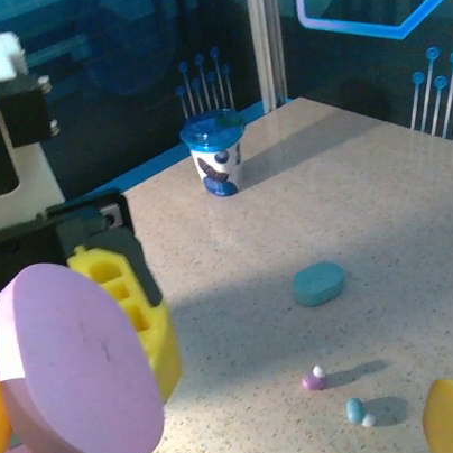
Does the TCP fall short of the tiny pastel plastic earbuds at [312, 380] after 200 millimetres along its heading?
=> yes
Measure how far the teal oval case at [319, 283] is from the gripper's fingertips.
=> 0.404 metres away.
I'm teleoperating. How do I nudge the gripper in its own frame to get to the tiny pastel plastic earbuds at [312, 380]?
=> Shift 0.092 metres to the right, 0.224 metres down and 0.240 metres forward.
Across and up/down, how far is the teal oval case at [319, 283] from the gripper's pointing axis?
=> The alignment correction needed for the teal oval case at [319, 283] in the end effector's frame is 0.116 metres to the right and 0.181 metres down.
